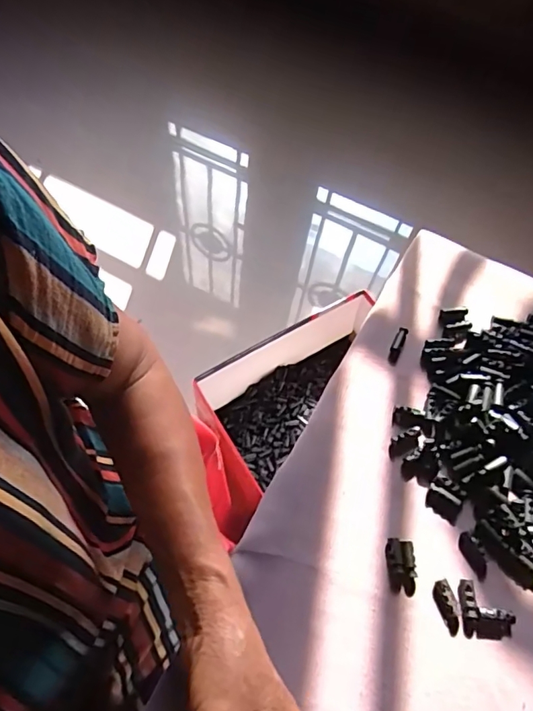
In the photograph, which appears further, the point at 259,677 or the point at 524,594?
the point at 524,594

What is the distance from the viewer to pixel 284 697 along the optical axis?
277 millimetres

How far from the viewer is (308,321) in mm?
873

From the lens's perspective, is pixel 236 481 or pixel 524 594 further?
pixel 236 481

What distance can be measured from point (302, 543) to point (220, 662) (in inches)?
4.57

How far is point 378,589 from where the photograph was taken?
36.3 cm

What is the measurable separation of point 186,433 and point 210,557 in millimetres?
88

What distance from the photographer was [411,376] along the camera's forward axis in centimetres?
44.1

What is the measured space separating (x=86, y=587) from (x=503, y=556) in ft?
0.964

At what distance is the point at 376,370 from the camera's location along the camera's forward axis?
0.440m

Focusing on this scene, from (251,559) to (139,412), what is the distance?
13.1 cm

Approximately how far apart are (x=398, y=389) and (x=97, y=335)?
25.5cm

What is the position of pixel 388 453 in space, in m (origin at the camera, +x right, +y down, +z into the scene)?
(0.096, 0.077, 0.409)

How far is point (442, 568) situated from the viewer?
36.9 cm

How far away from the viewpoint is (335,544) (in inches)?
14.79

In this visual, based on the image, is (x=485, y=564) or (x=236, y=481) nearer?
(x=485, y=564)

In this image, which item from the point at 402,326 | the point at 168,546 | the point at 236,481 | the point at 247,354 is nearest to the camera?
the point at 168,546

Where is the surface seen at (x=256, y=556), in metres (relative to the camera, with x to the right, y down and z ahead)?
(-0.008, 0.143, 0.366)

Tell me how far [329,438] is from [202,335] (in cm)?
73.2

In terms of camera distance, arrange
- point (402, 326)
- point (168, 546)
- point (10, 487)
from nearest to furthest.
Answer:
point (10, 487)
point (168, 546)
point (402, 326)

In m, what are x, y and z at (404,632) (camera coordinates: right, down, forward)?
(0.093, 0.187, 0.352)

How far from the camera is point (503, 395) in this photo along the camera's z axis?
42.1 centimetres

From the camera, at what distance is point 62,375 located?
0.940 ft
